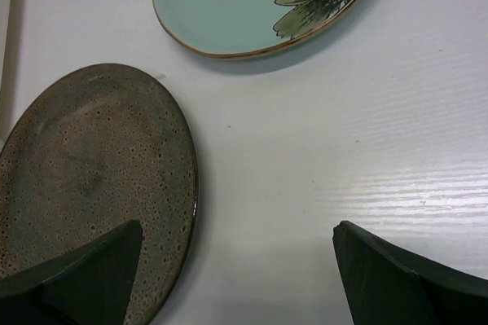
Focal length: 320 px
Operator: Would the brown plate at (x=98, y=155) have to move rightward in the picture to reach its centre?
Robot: yes
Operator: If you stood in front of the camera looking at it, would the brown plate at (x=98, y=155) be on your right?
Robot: yes
